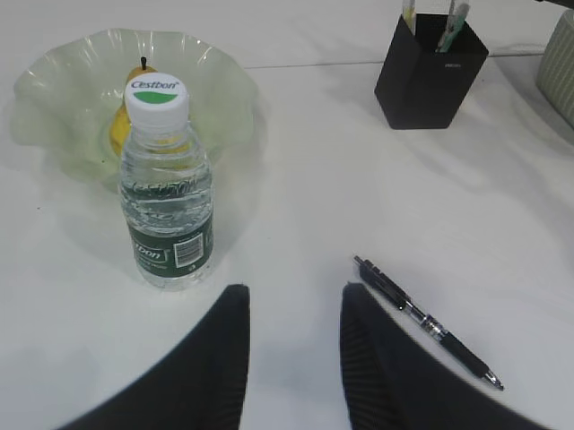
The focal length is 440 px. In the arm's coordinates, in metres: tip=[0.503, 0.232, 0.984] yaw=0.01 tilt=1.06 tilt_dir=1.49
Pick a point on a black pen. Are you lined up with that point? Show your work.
Black pen: pixel (426, 323)
Going straight down, the gripper lands: below the picture
Error right in the picture ≈ 0.142 m
Error up in the picture ≈ 0.099 m
Picture right, in the arm's axes = (cos(yaw), sin(yaw)) = (cos(0.01), sin(0.01)) = (1.000, 0.010)
Picture up, in the arm's axes = (-sin(yaw), cos(yaw)) = (-0.010, 1.000)
Move = error right · picture right + error up · picture up = 0.142 · (1.000, 0.010) + 0.099 · (-0.010, 1.000) = (0.141, 0.100) m
Target = tip + move = (0.503, 0.232) + (0.141, 0.100) = (0.644, 0.332) m
Length of the move = √(0.141² + 0.100²) = 0.173 m
Lined up (within 0.02 m)? 0.173 ≥ 0.02, so no
